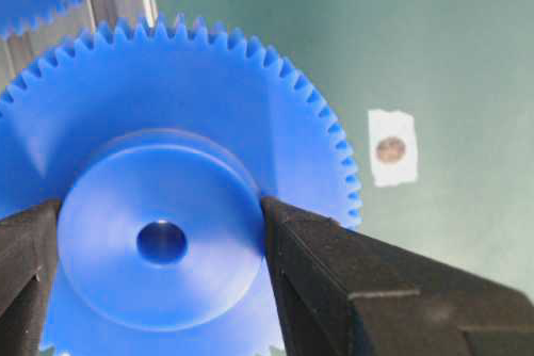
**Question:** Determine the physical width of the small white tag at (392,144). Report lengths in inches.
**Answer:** Probably around 0.8 in.

